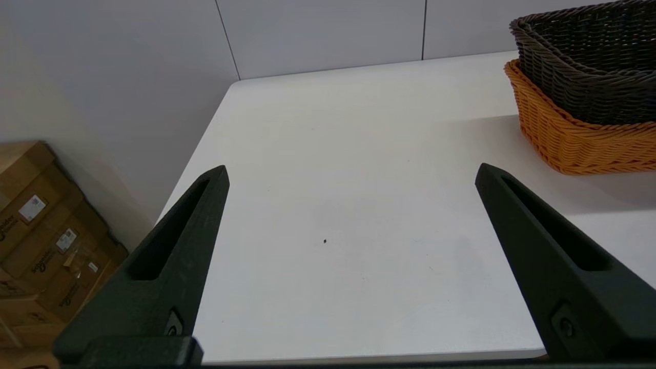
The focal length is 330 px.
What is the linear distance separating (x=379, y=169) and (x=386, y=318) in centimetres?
20.7

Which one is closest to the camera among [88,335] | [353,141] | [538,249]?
[88,335]

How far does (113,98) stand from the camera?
74.2cm

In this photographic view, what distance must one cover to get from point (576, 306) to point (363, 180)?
1.203ft

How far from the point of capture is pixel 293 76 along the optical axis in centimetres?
68.9

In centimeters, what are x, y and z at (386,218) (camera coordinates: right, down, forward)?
(6.2, 3.4, 38.4)

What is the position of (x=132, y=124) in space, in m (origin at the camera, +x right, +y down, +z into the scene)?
(-0.482, -0.155, 0.788)

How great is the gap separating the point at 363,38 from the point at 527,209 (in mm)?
635

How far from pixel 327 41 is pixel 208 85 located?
0.907ft

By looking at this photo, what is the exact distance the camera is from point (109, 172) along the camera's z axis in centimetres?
90.2

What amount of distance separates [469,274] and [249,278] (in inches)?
8.69

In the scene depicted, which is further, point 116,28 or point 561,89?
point 116,28

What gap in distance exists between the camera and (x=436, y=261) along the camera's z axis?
33.5 cm

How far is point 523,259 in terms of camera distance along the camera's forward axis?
0.09 meters

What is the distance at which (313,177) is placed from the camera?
0.45 m

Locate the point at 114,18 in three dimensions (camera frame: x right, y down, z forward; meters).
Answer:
(-0.419, -0.327, 0.627)

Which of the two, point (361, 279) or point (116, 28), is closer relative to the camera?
point (361, 279)

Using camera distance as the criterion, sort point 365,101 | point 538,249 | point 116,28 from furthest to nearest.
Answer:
point 116,28, point 365,101, point 538,249

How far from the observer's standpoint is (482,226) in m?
0.36

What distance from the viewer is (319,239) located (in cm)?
37.2

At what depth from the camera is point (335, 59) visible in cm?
68.2

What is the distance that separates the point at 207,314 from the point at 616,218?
0.43 meters

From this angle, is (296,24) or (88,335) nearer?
(88,335)
